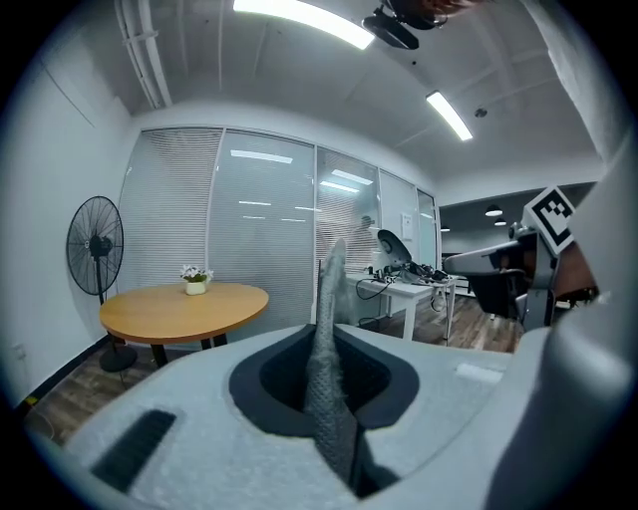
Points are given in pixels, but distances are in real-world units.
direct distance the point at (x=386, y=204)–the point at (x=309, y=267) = 1.62 m
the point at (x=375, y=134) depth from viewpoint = 2.21 m
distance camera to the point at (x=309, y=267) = 1.66 m
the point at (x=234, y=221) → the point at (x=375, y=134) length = 2.71 m
